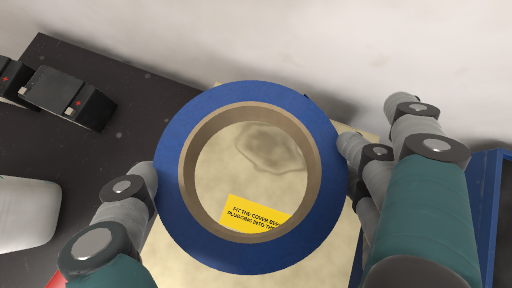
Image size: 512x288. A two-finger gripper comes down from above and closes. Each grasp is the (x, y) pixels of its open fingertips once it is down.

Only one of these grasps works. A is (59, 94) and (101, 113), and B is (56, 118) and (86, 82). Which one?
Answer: B

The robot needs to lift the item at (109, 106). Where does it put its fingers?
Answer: [[52, 118], [80, 78]]

